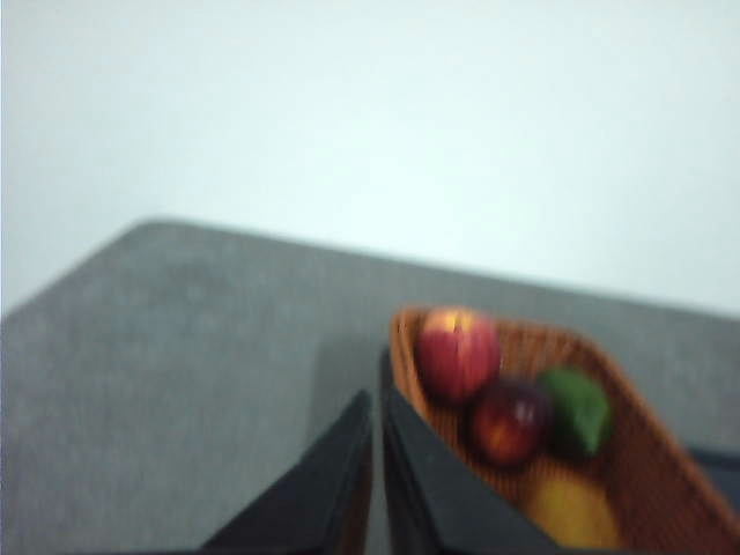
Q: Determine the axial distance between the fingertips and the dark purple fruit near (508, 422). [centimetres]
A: 19.9cm ahead.
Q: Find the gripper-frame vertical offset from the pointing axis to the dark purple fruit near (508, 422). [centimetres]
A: It's 14.8cm down in the gripper's frame.
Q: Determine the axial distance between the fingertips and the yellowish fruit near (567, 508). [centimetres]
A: 12.5cm ahead.
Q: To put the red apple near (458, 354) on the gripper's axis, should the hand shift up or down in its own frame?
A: The gripper should go down.
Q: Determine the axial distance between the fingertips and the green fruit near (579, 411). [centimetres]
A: 22.4cm ahead.
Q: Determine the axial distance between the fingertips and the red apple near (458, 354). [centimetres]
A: 25.7cm ahead.
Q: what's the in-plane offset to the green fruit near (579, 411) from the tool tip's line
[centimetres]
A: About 14.7cm to the right and 15.6cm down.
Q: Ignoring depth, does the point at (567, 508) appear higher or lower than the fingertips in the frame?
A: In the frame, the point at (567, 508) appears lower than the fingertips.
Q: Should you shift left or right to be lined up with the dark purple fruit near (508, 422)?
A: Confirmed: right.
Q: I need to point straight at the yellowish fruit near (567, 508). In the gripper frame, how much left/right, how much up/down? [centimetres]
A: Shift 10.3cm to the right and 15.1cm down.
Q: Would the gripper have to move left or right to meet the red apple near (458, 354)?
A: Going by the photo, right.
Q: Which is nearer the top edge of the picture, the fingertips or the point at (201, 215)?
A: The point at (201, 215) is closer to the top edge than the fingertips.
